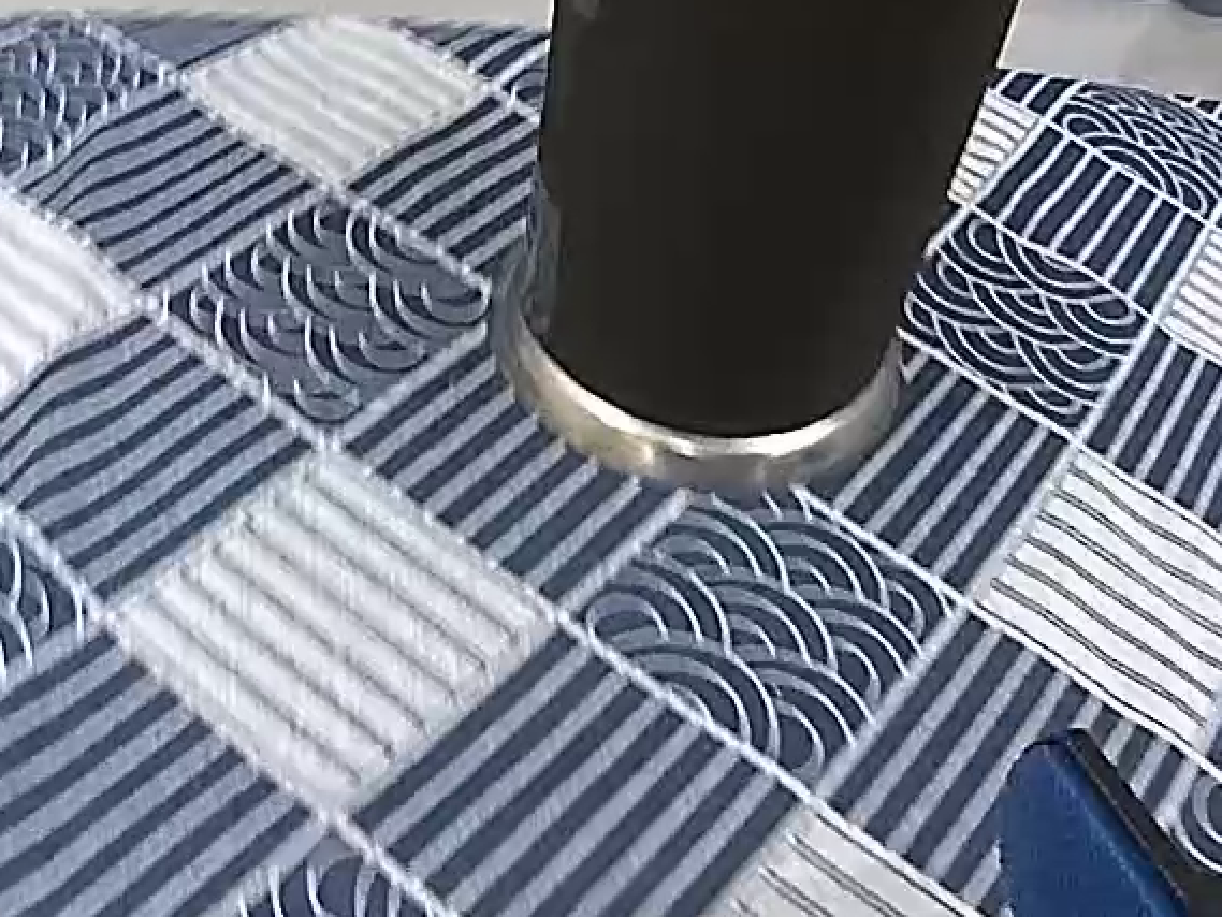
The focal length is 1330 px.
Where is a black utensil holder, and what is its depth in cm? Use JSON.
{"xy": [780, 149], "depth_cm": 28.0}
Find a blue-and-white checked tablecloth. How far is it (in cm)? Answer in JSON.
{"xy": [82, 610], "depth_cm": 31.4}
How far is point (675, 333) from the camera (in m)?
0.33
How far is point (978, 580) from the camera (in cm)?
33.4
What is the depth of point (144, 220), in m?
0.41
